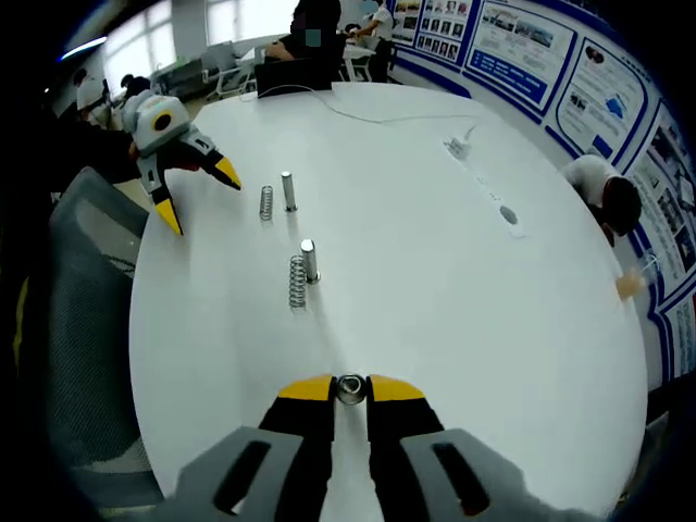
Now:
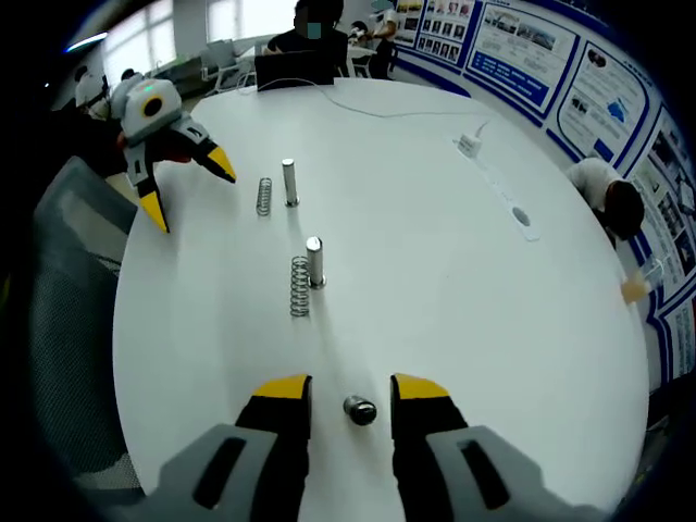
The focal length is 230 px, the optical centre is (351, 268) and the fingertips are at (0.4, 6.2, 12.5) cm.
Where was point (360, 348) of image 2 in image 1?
[351, 337]
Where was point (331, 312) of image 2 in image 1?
[325, 304]
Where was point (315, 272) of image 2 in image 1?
[310, 269]
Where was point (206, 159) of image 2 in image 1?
[213, 168]
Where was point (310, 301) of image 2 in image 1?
[307, 294]
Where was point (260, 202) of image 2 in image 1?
[263, 208]
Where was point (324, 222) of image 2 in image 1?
[322, 224]
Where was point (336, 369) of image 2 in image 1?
[333, 356]
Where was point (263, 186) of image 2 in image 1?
[265, 193]
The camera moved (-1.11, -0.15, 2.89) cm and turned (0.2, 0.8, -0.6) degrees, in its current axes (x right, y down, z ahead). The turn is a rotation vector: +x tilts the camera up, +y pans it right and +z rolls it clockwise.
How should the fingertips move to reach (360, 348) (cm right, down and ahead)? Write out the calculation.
Match in image 1: (351, 337)
Lens distortion: small
Corrected for the turn = (351, 337) rotated by (-0.2, -0.8, 0.6) degrees = (347, 338)
Shift in x = 347 − 360 = -13 px
Pixels from centre = 347 − 351 = -4 px
Depth = (focal length × move right − pixels from centre × move ahead) / shift = (230 × (-1.11) − (-4) × 2.89) / (-13) = (-255.3 − (-11.56)) / (-13) = -243.74 / (-13) = 18.7 cm
Right of the camera ≈ 0.8 cm
Down from the camera ≈ 6.8 cm
Offset = (right, down, depth) − fingertips = (0.8, 6.8, 18.7) − (0.4, 6.2, 12.5) = (0.4, 0.6, 6.2) cm
Is that point where the fingertips would close? no
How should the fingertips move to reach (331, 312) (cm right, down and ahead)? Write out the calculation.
Match in image 1: (325, 304)
Lens distortion: too large to triangulate
Estimated depth ≈ 19.2 cm
Right of the camera = (x − centre x) × depth / focal length = (331 − 351) × 19.2 / 230 = -1.7 cm
Down from the camera = (y − centre y) × depth / focal length = (312 − 268) × 19.2 / 230 = 3.7 cm
Offset = (right, down, depth) − fingertips = (-1.7, 3.7, 19.2) − (0.4, 6.2, 12.5) = (-2.1, -2.5, 6.7) cm
Is that point where the fingertips would close? no
